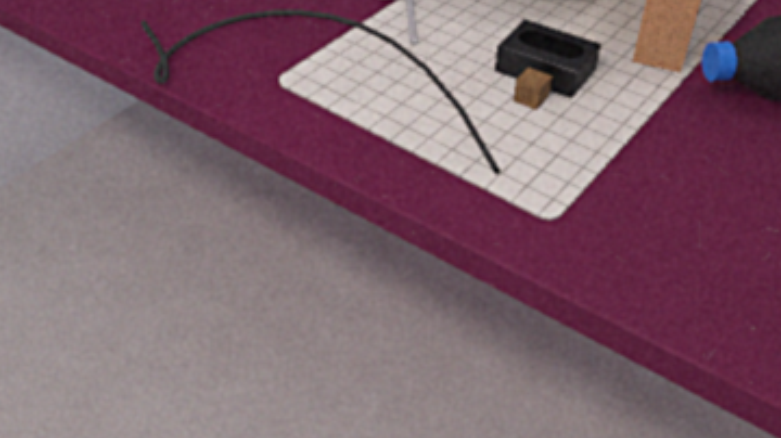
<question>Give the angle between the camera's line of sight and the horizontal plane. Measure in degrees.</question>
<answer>45</answer>
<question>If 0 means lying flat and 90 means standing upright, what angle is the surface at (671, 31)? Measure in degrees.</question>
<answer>90</answer>
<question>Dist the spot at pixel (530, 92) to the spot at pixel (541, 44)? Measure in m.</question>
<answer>0.07</answer>
